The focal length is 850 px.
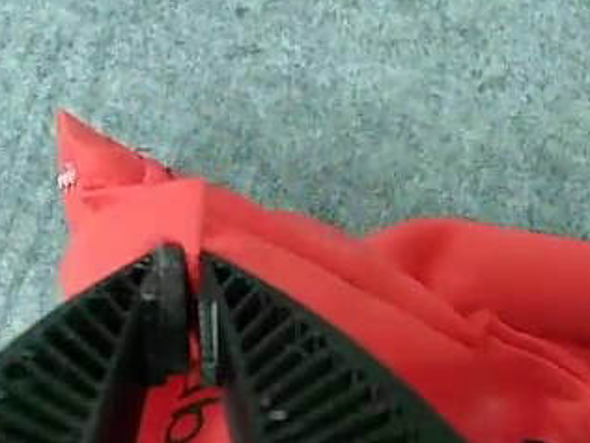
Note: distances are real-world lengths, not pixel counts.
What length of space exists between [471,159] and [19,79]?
0.144m

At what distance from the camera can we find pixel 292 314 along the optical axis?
0.117m

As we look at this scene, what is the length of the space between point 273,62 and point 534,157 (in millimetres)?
88

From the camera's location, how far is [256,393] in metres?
0.103

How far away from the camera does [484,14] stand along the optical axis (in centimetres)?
27.9

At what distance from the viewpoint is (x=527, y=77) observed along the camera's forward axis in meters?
0.278

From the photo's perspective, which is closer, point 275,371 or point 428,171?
point 275,371

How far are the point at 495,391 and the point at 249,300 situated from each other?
0.096 metres

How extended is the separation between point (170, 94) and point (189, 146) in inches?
0.70

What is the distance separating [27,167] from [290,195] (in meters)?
0.082

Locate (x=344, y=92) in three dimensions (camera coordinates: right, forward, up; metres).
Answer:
(0.016, 0.270, 0.041)

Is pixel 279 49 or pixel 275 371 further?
pixel 279 49

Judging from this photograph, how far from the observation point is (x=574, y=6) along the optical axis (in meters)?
0.284

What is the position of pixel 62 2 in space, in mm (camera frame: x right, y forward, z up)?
(-74, 261, 70)

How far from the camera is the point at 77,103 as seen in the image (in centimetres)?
25.9

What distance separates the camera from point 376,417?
0.097 metres

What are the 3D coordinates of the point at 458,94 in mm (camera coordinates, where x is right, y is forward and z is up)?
(52, 274, 41)

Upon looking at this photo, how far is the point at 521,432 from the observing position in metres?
0.206

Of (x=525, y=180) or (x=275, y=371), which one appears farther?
(x=525, y=180)

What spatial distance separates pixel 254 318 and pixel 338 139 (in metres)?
0.154

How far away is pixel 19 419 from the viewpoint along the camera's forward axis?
0.311 feet
